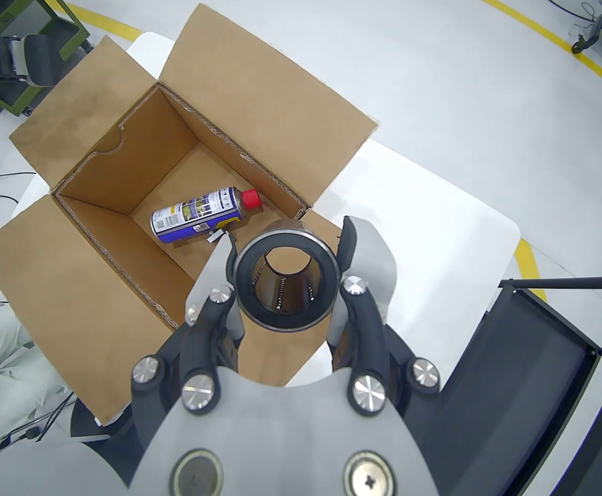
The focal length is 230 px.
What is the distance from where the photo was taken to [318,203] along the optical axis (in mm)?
452

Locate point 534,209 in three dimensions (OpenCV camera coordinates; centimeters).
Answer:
(123.9, -15.8, 104.5)

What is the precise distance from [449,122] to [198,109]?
4.485ft

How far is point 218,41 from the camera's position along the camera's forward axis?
0.942 feet

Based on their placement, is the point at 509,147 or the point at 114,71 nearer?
the point at 114,71

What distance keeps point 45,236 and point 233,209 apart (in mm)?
255

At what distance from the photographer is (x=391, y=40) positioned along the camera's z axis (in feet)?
4.164

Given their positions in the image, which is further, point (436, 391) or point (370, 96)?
point (370, 96)

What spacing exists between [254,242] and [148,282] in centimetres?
29.3

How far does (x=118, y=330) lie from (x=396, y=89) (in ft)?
5.094

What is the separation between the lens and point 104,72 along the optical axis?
31.3cm

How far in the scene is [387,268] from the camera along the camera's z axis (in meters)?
0.087

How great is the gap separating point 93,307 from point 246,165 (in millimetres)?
275

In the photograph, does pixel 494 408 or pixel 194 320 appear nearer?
pixel 194 320

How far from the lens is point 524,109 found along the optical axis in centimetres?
113.8

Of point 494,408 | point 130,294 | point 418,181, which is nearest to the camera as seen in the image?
point 130,294

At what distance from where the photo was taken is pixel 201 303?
87 millimetres

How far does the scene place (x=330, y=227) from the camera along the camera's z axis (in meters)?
0.274

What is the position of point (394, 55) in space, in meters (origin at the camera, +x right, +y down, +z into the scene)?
(0.604, -1.090, 1.245)

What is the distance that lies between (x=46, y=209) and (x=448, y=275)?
0.665 m

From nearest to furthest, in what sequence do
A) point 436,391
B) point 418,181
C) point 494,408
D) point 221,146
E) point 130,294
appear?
point 436,391
point 130,294
point 221,146
point 418,181
point 494,408

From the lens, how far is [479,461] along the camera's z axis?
52.7 centimetres

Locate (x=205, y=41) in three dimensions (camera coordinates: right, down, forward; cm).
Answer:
(-11.9, -27.4, 29.2)
